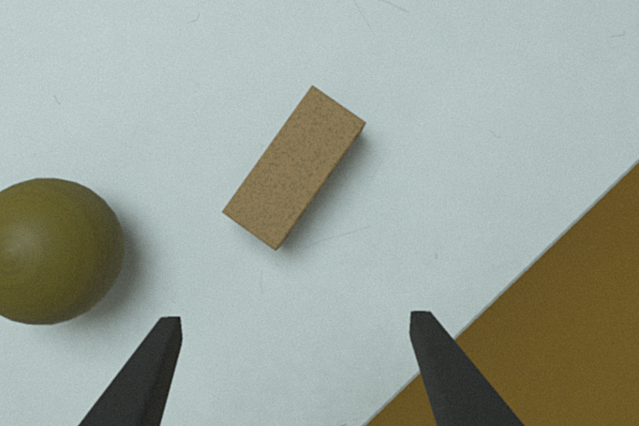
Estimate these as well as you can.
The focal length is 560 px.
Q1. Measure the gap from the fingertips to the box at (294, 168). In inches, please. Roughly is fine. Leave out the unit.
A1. 5

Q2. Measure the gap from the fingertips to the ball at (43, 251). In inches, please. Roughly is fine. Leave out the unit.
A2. 5

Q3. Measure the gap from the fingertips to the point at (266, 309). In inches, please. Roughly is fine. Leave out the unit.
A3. 6

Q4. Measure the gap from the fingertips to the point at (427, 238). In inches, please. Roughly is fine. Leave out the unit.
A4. 6

